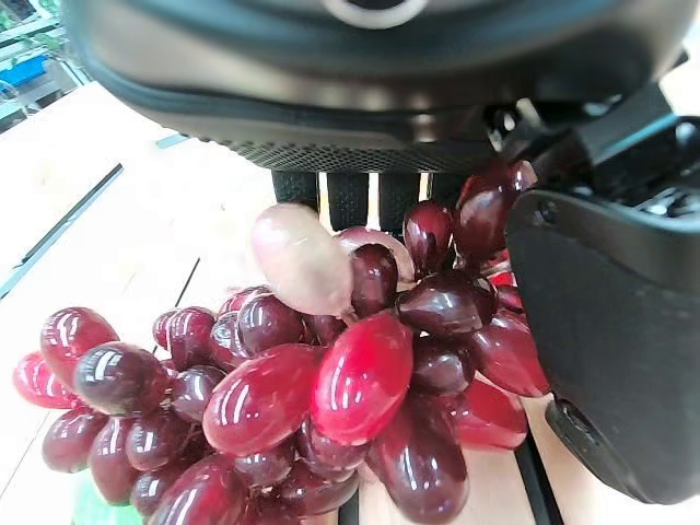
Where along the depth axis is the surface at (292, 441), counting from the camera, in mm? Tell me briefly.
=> Approximately 85 mm.
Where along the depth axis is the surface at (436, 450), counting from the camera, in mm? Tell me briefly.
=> Approximately 73 mm.
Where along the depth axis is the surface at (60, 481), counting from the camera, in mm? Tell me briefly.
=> Approximately 157 mm.
